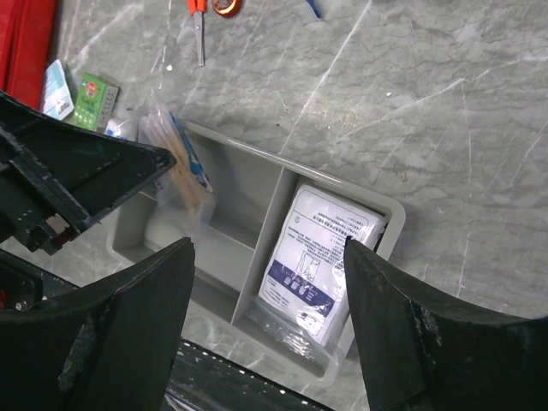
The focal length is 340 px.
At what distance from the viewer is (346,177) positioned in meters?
0.25

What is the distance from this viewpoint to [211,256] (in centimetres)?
31.0

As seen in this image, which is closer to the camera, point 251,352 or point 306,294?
point 306,294

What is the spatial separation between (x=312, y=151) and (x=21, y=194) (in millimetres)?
186

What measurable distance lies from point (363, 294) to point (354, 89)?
0.585ft

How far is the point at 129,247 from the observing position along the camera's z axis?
0.33 meters

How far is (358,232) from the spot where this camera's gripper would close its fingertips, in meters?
0.09

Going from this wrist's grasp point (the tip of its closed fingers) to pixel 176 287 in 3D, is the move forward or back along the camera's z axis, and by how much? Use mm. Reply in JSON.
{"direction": "back", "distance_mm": 27}

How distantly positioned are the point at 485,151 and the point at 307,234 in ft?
0.42

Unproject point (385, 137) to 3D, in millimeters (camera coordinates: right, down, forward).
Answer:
(75, -47, 240)

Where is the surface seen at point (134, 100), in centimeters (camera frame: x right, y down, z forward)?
(-14.5, -10.3, 33.4)

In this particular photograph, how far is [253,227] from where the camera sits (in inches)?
11.36

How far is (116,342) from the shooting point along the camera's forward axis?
0.08 meters

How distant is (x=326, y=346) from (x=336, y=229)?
0.259 feet

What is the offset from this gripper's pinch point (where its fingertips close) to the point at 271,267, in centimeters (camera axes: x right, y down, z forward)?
(-0.2, 3.0, 10.8)

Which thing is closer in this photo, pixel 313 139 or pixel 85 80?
pixel 313 139

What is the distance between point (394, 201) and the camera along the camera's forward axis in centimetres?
20.8

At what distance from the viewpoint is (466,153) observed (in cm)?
22.0

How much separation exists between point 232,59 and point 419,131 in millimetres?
164

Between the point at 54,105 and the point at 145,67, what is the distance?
13.2 cm

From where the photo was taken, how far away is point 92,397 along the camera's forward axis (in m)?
0.07

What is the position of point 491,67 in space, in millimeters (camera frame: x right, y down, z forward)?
(134, -86, 210)

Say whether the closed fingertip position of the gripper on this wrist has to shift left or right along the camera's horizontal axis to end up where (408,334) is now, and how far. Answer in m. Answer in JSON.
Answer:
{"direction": "right", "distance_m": 0.033}

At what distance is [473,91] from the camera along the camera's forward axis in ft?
0.71

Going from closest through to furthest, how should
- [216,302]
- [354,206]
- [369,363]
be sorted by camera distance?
1. [369,363]
2. [354,206]
3. [216,302]

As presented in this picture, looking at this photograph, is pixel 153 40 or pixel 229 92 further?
pixel 153 40

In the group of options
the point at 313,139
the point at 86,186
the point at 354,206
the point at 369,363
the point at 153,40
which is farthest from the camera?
the point at 153,40
